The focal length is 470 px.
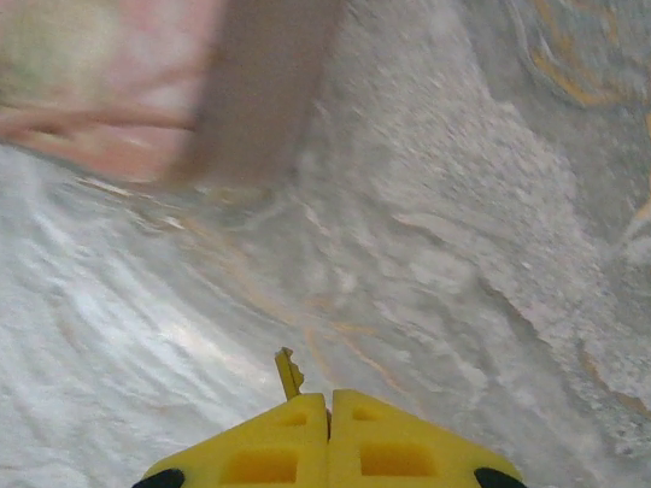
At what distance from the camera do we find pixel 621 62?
0.516 feet

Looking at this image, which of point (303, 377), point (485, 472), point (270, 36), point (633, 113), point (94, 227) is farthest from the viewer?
point (94, 227)

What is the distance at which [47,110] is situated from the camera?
0.12 m

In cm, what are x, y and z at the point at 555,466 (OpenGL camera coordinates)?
(8.6, -8.4, -17.6)

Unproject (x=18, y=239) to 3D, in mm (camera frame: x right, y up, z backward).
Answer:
(-160, 2, -242)

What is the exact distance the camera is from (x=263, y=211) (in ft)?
0.66

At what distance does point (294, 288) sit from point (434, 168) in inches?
2.97

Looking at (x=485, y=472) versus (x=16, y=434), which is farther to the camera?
(x=16, y=434)

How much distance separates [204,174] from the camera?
13.1 centimetres

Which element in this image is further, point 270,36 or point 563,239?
point 563,239

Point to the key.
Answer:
[288,374]

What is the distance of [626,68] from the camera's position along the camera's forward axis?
0.515ft

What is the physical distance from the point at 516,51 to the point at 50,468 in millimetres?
299

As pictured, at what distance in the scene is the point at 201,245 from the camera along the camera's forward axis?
0.21 meters

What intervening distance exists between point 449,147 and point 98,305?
0.591 feet

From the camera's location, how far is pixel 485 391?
18.1 centimetres

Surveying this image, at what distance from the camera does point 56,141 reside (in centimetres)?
12.4

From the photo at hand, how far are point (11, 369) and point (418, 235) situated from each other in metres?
0.23
